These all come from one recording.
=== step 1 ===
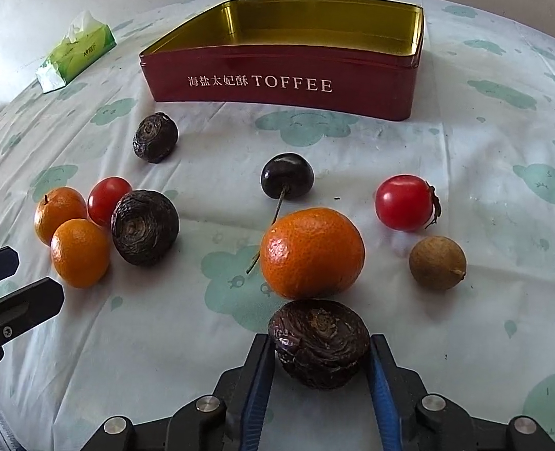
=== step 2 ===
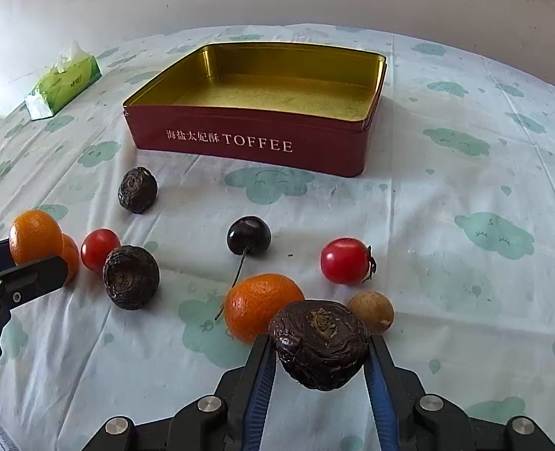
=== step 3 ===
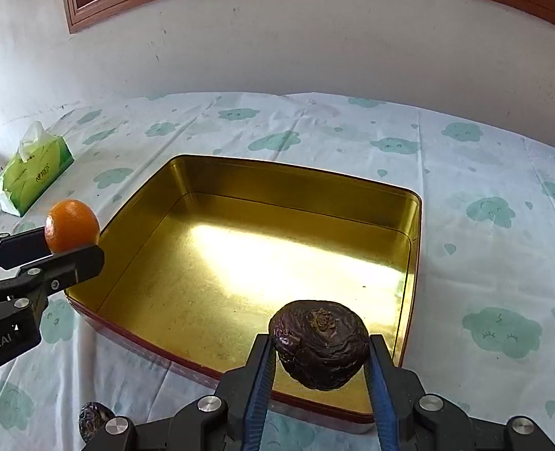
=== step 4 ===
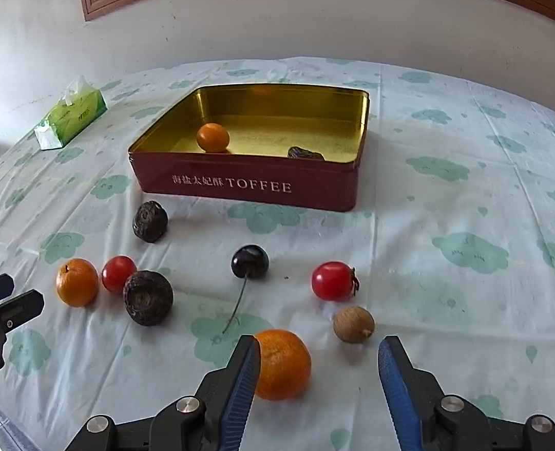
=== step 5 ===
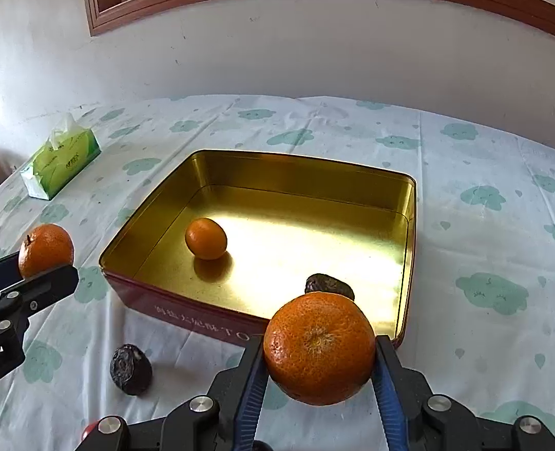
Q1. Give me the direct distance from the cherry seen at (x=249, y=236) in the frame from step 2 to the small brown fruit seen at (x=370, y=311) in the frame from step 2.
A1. Approx. 85 mm.

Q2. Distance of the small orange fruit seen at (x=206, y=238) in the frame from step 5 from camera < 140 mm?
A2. No.

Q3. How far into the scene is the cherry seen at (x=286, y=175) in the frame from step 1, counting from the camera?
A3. Approx. 161 mm.

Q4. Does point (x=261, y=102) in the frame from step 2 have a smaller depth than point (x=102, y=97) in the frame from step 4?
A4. Yes.

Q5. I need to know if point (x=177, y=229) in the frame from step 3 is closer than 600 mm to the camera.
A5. Yes.

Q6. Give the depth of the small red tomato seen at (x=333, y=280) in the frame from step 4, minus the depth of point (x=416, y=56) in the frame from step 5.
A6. -326 mm.

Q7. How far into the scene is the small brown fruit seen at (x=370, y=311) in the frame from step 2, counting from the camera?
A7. Approx. 152 mm.

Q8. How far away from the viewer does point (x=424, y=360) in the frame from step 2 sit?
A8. Approx. 148 mm.

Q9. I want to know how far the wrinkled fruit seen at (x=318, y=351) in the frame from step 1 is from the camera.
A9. Approx. 100 mm.

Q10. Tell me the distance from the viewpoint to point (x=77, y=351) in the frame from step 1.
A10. Approx. 136 mm.

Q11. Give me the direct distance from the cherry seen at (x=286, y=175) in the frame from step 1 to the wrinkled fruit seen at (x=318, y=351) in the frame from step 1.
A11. Approx. 91 mm.

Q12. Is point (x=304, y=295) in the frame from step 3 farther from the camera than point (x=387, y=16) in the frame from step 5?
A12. No.

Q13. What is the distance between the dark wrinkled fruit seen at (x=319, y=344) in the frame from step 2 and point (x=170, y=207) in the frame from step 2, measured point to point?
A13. Approx. 180 mm.

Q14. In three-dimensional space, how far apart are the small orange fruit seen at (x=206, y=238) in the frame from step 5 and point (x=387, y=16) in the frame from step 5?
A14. Approx. 556 mm.

